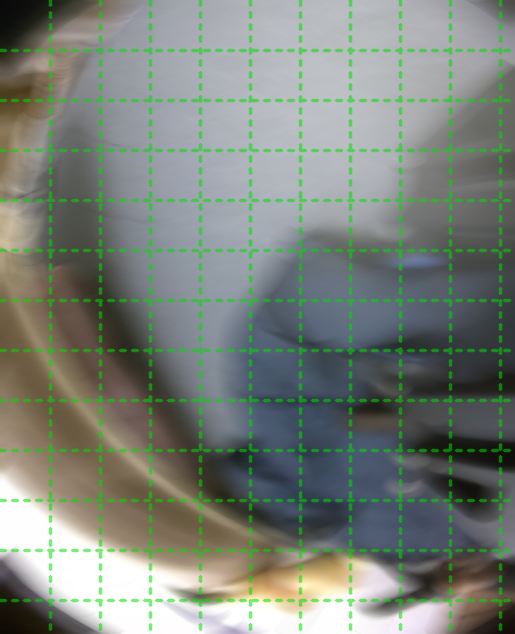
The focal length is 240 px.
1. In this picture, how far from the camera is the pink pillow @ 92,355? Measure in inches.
10 inches or so.
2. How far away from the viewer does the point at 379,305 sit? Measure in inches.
4 inches, roughly.
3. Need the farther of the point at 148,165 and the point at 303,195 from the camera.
Looks like the point at 148,165.
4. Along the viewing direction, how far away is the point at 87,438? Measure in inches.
Depth: 8 inches.
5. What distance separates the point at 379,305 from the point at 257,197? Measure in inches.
That's roughly 4 inches.
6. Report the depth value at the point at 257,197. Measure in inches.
Roughly 5 inches.
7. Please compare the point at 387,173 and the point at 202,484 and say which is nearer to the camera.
Closer: the point at 387,173
